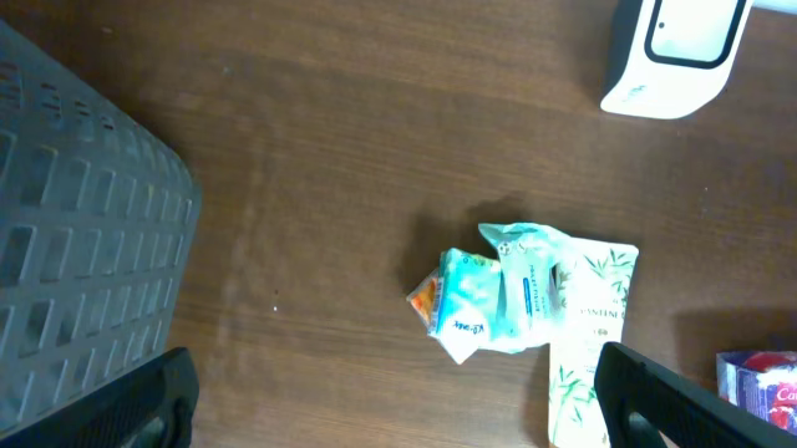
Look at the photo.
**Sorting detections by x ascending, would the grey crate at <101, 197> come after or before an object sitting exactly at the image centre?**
before

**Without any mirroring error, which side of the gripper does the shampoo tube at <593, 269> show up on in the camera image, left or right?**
right

